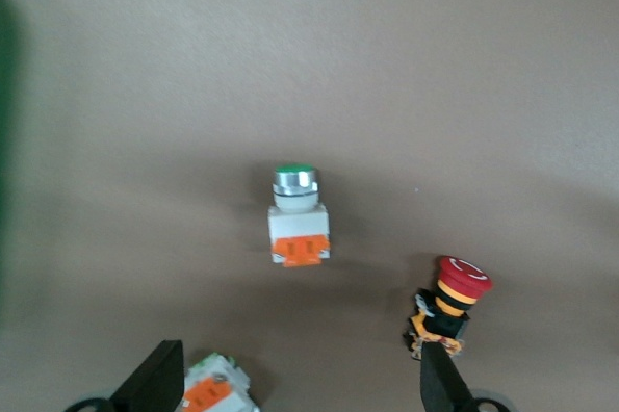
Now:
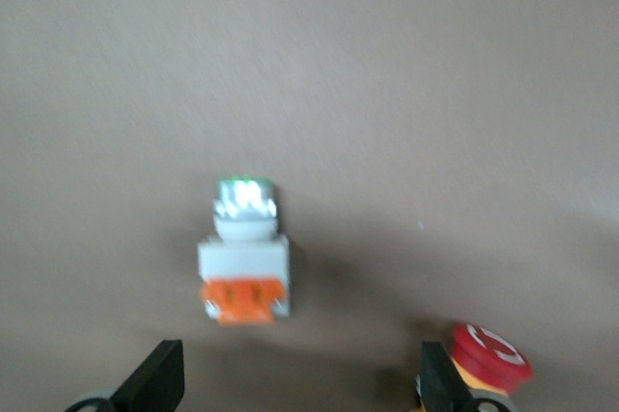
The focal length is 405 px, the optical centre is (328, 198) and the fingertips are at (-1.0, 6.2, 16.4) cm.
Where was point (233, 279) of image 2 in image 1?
[293, 237]
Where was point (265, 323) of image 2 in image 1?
[315, 263]
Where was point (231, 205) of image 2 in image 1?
[286, 186]
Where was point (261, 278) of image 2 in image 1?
[312, 235]
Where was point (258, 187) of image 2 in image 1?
[305, 172]
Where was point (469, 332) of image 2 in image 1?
[450, 261]
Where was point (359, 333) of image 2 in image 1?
[375, 266]
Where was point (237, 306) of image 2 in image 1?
[297, 254]
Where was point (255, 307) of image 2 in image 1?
[308, 254]
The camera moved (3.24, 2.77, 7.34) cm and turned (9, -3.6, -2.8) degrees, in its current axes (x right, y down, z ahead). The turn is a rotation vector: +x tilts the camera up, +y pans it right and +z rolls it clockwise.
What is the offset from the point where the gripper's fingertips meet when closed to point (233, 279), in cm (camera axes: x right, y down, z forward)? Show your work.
In image 1: (293, 237)
Lens distortion: small
Corrected for the turn = (293, 237) rotated by (-9, 3.6, 2.8) degrees = (314, 301)
Shift in x = 314 − 233 = 81 px
Pixels from centre = 314 − 328 = -14 px
Depth = (focal length × move right − pixels from centre × move ahead) ÷ shift = (405 × 3.24 − (-14) × 7.34) ÷ 81 = (1312.2 − (-102.76)) ÷ 81 = 1414.96 ÷ 81 = 17.5 cm
Right of the camera = (x − centre x) × depth ÷ focal length = (233 − 328) × 17.5 ÷ 405 = -4.1 cm
Down from the camera = (y − centre y) × depth ÷ focal length = (279 − 198) × 17.5 ÷ 405 = 3.5 cm
From the fingertips = (right, down, depth) − fingertips = (-4.1, 3.5, 17.5) − (-1.0, 6.2, 16.4) = (-3.1, -2.7, 1.1) cm
Would the fingertips close on that exact spot? no
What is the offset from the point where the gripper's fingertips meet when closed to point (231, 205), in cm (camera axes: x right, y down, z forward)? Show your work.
In image 1: (286, 186)
Lens distortion: small
Corrected for the turn = (286, 186) rotated by (-9, 3.6, 2.8) degrees = (310, 248)
Shift in x = 310 − 231 = 79 px
Pixels from centre = 310 − 328 = -18 px
Depth = (focal length × move right − pixels from centre × move ahead) ÷ shift = (405 × 3.24 − (-18) × 7.34) ÷ 79 = (1312.2 − (-132.12)) ÷ 79 = 1444.32 ÷ 79 = 18.3 cm
Right of the camera = (x − centre x) × depth ÷ focal length = (231 − 328) × 18.3 ÷ 405 = -4.4 cm
Down from the camera = (y − centre y) × depth ÷ focal length = (205 − 198) × 18.3 ÷ 405 = 0.3 cm
From the fingertips = (right, down, depth) − fingertips = (-4.4, 0.3, 18.3) − (-1.0, 6.2, 16.4) = (-3.4, -5.9, 1.9) cm
Would the fingertips close on that exact spot? no
